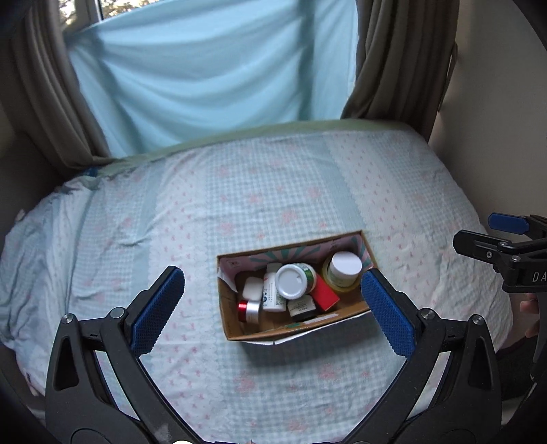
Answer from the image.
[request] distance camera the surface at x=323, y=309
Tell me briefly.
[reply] From the viewpoint of this photo, the surface at x=323, y=309 is 37.6 cm away.
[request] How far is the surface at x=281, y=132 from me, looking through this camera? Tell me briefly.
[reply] Measured from the camera, the surface at x=281, y=132 is 73.6 cm away.
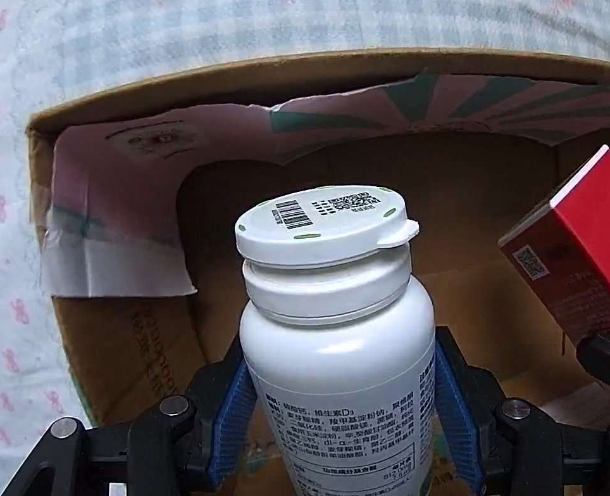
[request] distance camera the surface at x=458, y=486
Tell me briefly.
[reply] From the viewpoint of this photo, the surface at x=458, y=486 is 13.2 cm away.
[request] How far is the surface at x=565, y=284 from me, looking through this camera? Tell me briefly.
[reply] Measured from the camera, the surface at x=565, y=284 is 9.9 cm away.
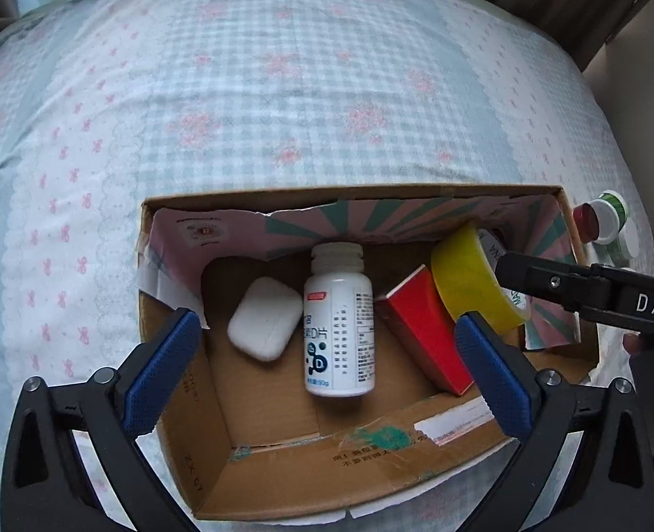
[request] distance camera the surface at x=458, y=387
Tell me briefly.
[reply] From the viewpoint of this photo, the surface at x=458, y=387 is 20.1 cm away.
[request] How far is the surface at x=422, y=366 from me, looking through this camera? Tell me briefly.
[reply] Measured from the camera, the surface at x=422, y=366 is 22.6 cm away.
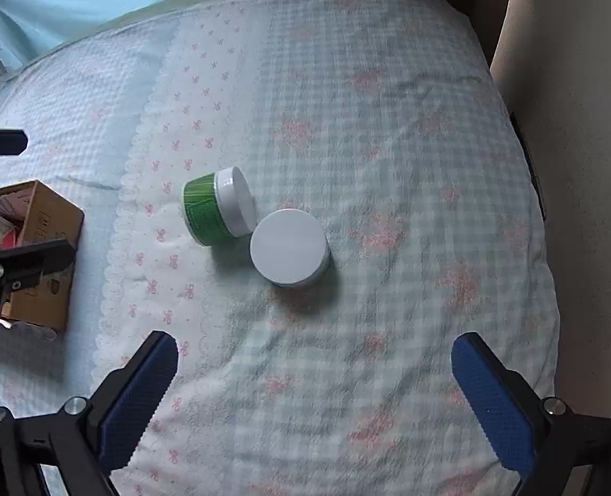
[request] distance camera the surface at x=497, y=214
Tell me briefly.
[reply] From the viewpoint of this photo, the surface at x=497, y=214 is 30.0 cm away.
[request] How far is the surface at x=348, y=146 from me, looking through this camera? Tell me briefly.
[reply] Measured from the camera, the surface at x=348, y=146 is 34.1 cm away.
